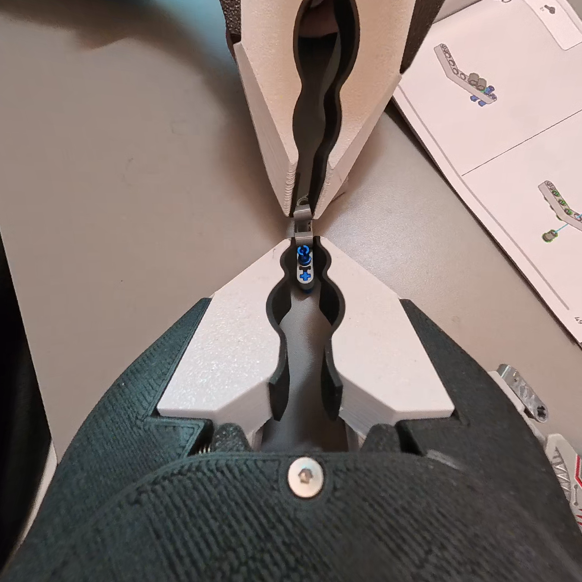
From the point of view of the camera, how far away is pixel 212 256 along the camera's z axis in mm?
157

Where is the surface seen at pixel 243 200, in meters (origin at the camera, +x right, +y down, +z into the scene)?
(-0.026, -0.050, 0.162)

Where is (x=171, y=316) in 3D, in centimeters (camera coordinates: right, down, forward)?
(-5.8, 1.1, 15.3)

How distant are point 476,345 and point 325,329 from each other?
7.0cm

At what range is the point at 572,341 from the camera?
0.134 metres

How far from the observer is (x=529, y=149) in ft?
0.497

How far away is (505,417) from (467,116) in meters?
0.166

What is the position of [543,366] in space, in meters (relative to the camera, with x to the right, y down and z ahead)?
(0.114, 0.033, 0.133)

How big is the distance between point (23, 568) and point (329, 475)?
0.151 ft

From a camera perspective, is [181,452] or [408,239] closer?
[181,452]

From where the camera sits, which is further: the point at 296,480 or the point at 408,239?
the point at 408,239

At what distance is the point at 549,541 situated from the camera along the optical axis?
4.7 centimetres

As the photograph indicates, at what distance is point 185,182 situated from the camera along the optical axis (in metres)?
0.167

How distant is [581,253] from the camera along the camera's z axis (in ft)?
0.458

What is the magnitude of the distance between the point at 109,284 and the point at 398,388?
15.0 cm

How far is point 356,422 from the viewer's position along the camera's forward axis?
7.4 cm

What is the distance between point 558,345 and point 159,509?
0.545 ft

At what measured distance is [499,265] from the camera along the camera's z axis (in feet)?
0.472

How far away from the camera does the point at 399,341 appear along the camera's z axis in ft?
0.261

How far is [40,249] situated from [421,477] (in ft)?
0.655

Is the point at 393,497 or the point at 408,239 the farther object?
the point at 408,239
